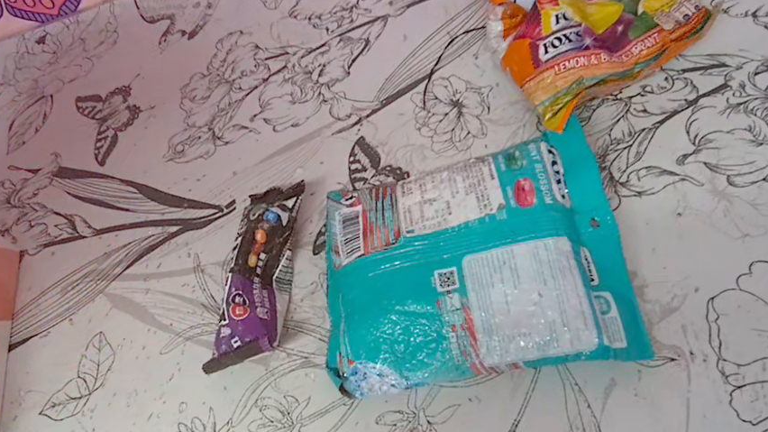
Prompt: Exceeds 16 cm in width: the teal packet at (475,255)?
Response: Nope

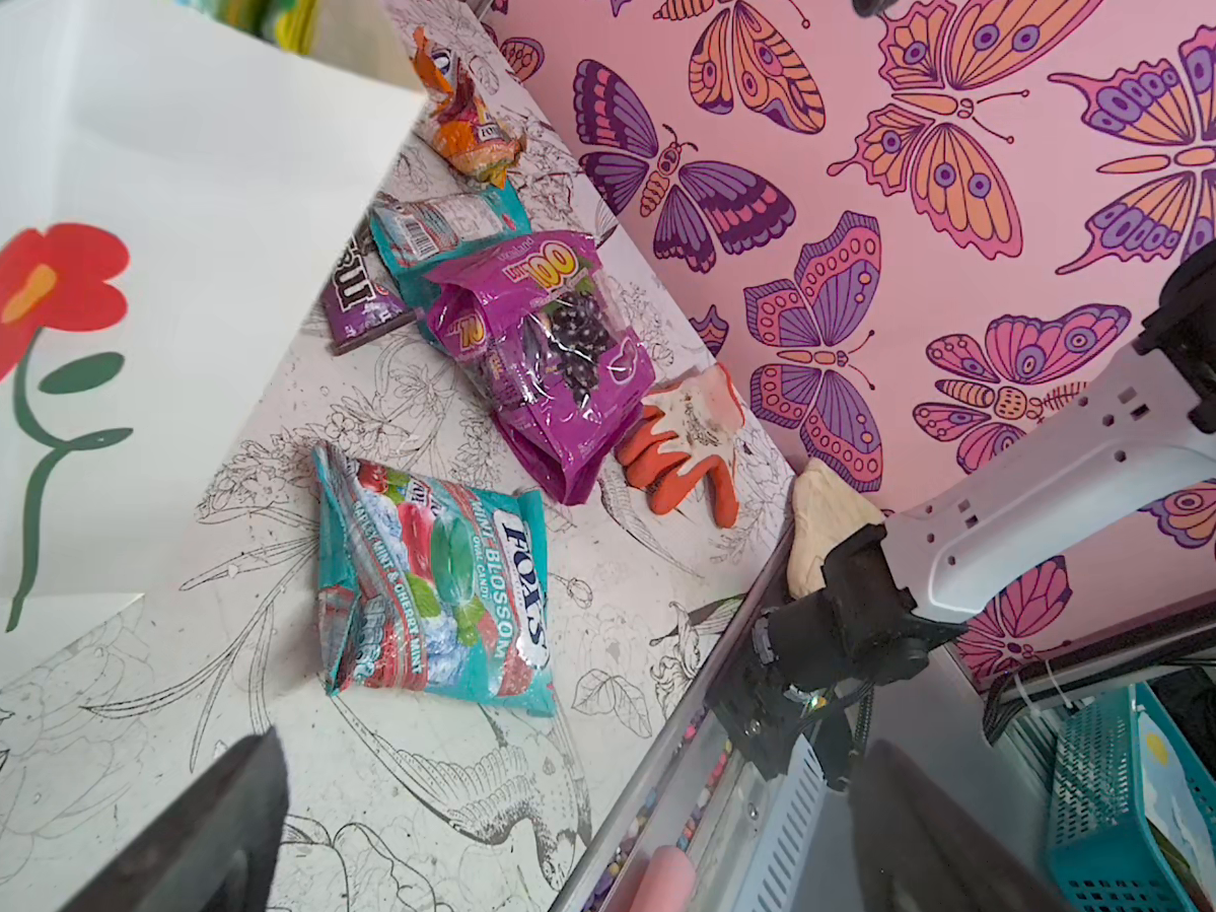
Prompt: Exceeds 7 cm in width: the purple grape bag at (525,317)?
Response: Yep

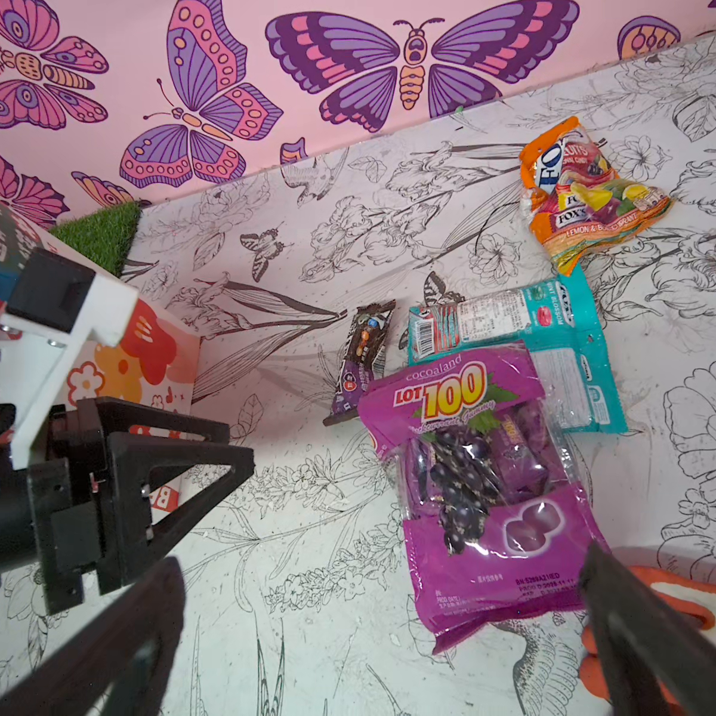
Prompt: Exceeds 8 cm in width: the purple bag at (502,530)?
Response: Yep

